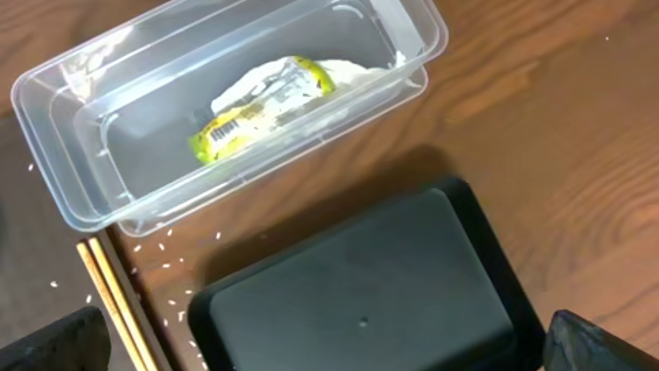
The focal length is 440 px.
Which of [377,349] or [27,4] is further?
[27,4]

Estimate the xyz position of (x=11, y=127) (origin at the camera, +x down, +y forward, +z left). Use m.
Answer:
(-0.056, 0.416, 0.306)

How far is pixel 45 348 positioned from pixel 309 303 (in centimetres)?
34.3

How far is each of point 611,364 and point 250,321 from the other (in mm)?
361

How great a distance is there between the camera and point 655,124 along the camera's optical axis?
445 millimetres

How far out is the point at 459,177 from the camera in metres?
0.399

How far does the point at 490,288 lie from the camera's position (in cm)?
41.5

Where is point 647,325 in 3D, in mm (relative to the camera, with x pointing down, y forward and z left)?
(133, 421, -301)

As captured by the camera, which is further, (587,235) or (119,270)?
(587,235)

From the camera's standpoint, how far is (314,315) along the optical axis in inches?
15.97

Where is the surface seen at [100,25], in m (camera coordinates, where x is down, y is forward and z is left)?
(-0.160, 0.434, 0.229)

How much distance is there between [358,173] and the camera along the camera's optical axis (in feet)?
1.398

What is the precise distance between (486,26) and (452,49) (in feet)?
0.144

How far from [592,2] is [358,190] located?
31.4cm

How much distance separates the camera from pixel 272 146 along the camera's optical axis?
1.265 feet

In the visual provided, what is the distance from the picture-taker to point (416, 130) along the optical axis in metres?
0.434

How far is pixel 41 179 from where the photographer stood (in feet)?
1.350

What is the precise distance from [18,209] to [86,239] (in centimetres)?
7.3

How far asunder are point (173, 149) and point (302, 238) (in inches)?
5.85

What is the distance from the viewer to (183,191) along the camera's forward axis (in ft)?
1.174
